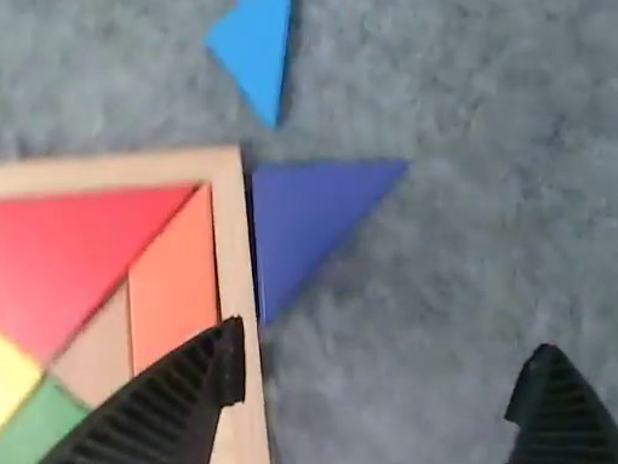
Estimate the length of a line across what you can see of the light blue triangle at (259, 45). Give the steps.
Physical span ≈ 2.4 cm
Endpoints: (207, 38), (288, 49)
Span in pixels = √((288 − 207)² + (49 − 38)²) = 82 px
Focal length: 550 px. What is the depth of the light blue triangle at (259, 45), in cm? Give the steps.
Distance from the camera = focal length × physical span / span in pixels = 550 × 2.4 / 82 = 16.1 cm
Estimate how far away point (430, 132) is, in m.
0.177
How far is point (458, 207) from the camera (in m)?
0.178
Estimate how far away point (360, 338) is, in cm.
17.6
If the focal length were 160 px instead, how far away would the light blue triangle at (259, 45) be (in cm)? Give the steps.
Distance from the camera = focal length × physical span / span in pixels = 160 × 2.4 / 82 = 4.7 cm
